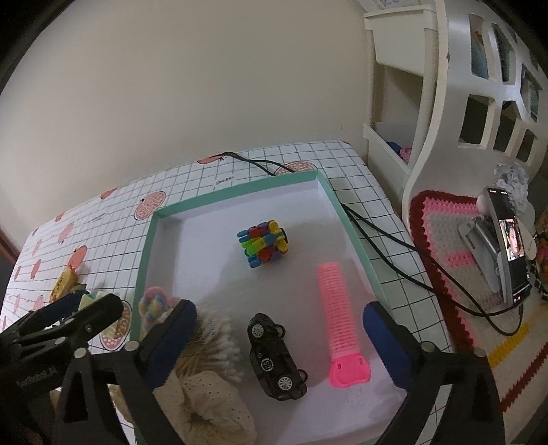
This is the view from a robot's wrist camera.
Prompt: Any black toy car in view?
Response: yes

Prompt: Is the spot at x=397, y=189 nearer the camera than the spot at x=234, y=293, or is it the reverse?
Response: the spot at x=234, y=293

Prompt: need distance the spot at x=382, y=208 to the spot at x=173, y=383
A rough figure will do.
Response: 29 centimetres

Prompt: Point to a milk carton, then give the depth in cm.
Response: can't see any milk carton

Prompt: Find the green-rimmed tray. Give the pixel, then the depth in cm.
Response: x=146, y=253, 21 centimetres

